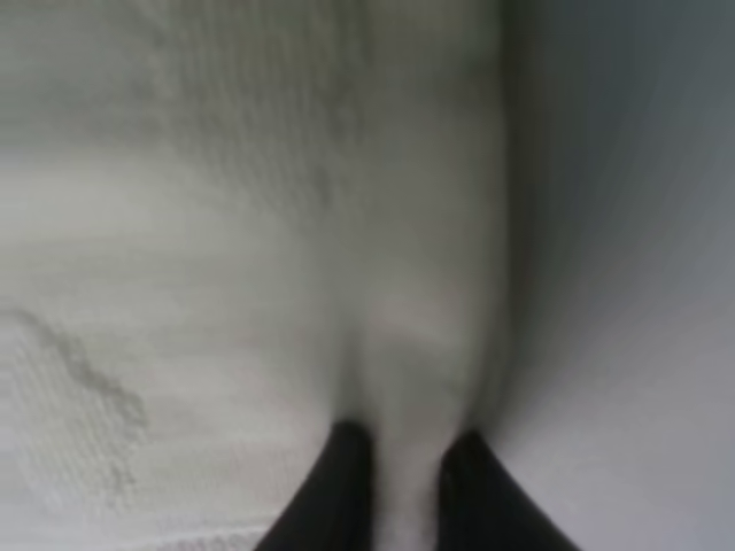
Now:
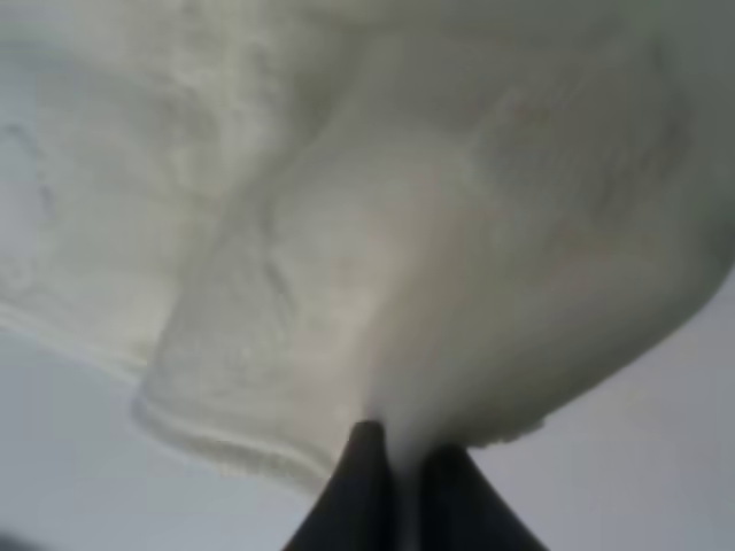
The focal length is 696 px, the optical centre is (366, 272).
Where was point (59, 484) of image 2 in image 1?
out of view
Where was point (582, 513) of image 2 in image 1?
out of view
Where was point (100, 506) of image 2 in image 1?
out of view
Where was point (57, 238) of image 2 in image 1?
out of view
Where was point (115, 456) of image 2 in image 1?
out of view
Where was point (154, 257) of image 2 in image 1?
out of view
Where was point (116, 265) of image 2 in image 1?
out of view
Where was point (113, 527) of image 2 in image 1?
out of view
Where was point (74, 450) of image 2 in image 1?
out of view
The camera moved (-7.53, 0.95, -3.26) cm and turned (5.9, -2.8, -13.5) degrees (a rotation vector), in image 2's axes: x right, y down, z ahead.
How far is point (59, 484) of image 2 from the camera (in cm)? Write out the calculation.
Same point in image 1: out of view, so can't triangulate
Depth ~ 20.3 cm
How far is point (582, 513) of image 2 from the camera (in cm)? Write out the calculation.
Same point in image 1: out of view, so can't triangulate
Depth ~ 16.4 cm
